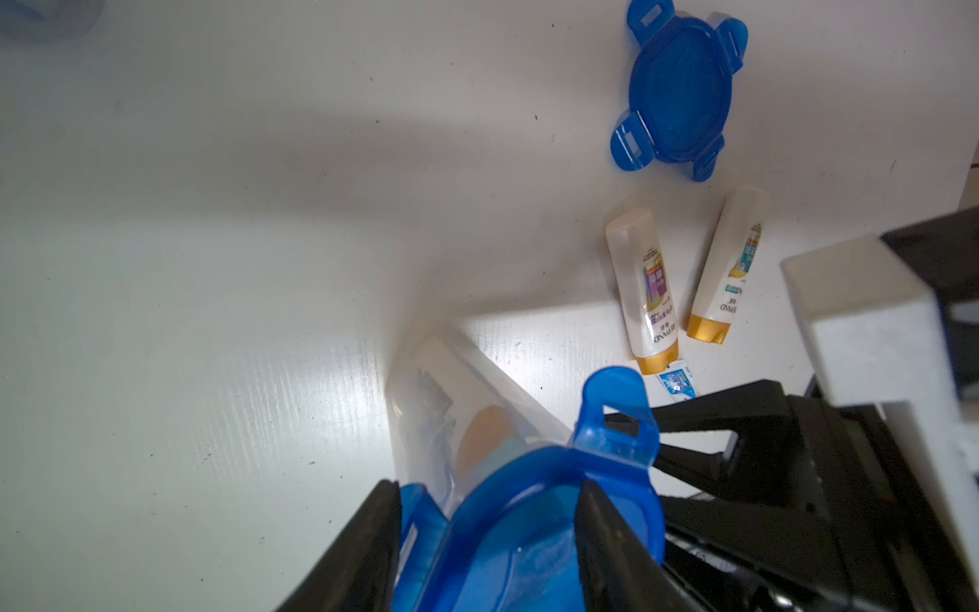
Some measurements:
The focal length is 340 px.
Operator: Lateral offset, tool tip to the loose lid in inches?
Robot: 5.3 to the right
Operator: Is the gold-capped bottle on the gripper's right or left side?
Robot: right
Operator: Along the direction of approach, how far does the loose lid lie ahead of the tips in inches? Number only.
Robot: 8.3
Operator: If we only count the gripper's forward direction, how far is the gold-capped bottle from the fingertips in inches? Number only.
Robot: 6.3
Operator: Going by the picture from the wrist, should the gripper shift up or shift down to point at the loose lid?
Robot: up
